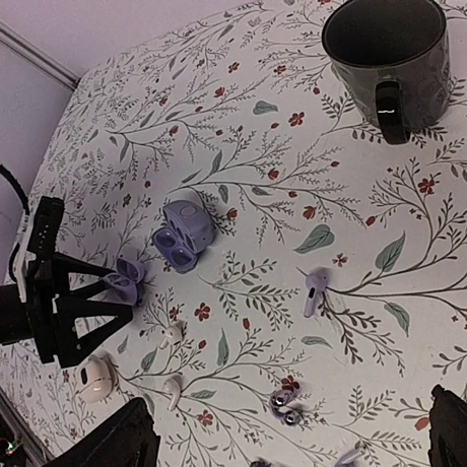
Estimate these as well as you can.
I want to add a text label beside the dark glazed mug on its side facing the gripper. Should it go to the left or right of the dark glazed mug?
left
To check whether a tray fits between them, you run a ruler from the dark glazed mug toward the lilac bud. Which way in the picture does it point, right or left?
left
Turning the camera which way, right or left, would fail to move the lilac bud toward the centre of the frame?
left
